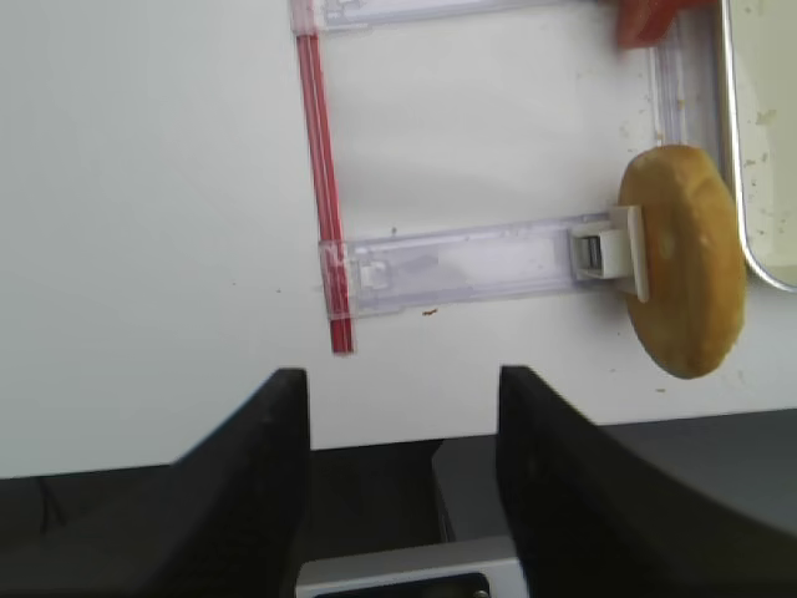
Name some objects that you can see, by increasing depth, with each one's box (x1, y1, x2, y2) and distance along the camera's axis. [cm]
- orange oval object: [619, 146, 746, 379]; 21.3 cm
- white plastic clip: [570, 207, 649, 303]; 25.1 cm
- beige tray: [721, 0, 797, 292]; 28.5 cm
- clear plastic strip: [650, 21, 689, 145]; 28.9 cm
- red strip: [298, 35, 354, 355]; 29.6 cm
- clear plastic strip: [320, 214, 609, 320]; 29.8 cm

